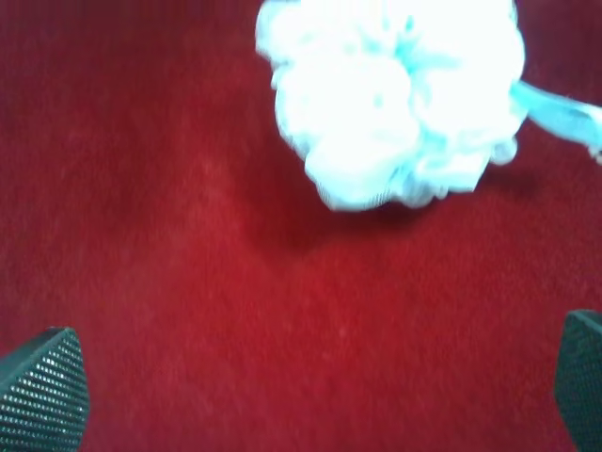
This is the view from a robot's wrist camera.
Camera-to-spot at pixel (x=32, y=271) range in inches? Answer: I'd estimate 15.4 in.
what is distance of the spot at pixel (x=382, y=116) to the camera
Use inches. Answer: That's 11.0 in.
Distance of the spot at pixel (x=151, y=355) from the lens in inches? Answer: 14.8 in.
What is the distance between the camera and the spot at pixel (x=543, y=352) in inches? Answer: Looks like 13.8 in.
